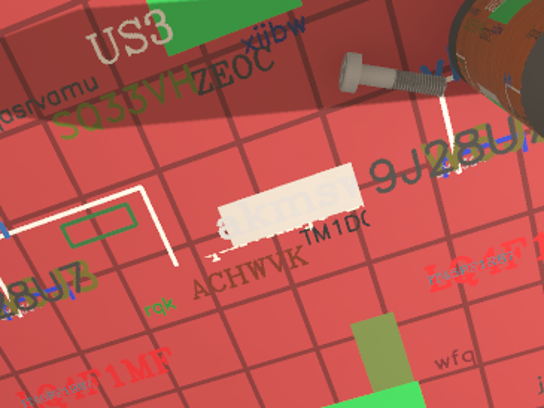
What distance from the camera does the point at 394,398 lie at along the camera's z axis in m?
0.429

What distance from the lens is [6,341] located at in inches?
15.99

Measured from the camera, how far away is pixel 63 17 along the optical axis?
33.8cm

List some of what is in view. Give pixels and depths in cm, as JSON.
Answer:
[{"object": "bolt", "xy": [386, 78], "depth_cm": 34.0}]

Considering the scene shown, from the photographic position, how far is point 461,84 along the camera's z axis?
0.357 m

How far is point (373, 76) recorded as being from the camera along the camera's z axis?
340 mm

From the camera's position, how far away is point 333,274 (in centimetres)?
39.5

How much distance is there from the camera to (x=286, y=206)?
1.242 feet

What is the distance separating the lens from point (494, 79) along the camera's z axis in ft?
0.934
